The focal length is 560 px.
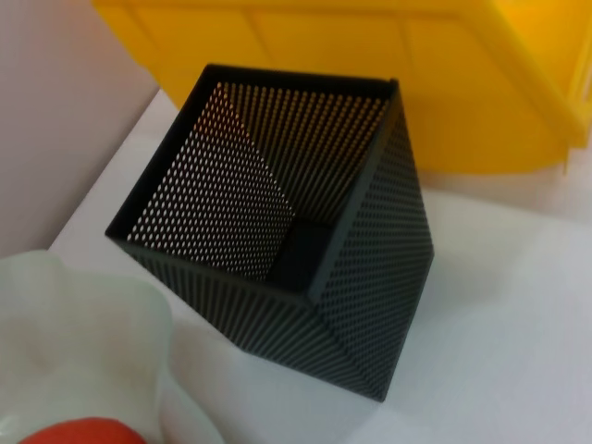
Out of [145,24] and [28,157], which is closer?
[145,24]

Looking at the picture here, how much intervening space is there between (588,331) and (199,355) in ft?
0.541

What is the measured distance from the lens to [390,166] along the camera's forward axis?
0.175 metres

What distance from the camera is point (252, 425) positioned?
0.242 m

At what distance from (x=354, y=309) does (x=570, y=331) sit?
0.099m

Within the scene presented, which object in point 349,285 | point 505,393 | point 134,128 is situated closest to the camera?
point 349,285

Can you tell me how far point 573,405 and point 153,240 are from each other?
0.162 metres

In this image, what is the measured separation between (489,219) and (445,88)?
0.072 m

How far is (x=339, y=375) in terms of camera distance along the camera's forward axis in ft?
0.700

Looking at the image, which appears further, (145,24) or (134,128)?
(134,128)

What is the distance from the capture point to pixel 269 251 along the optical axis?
0.262m

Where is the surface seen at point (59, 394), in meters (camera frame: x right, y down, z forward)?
(-0.111, 0.082, 0.276)

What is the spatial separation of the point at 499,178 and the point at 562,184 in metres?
0.026

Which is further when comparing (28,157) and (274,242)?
(28,157)

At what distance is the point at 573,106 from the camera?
0.646 feet

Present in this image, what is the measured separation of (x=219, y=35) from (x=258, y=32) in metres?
0.020

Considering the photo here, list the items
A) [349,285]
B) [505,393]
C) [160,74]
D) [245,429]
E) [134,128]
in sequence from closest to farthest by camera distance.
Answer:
[349,285]
[505,393]
[245,429]
[160,74]
[134,128]

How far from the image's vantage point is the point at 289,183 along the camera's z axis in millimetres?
249

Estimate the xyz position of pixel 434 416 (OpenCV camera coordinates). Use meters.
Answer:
(0.056, 0.075, 0.220)

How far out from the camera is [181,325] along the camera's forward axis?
0.276 meters

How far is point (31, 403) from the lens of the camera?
0.911 feet

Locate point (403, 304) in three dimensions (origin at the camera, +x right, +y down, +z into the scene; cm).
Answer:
(4.5, 3.2, 22.3)

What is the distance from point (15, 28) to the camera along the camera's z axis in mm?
279
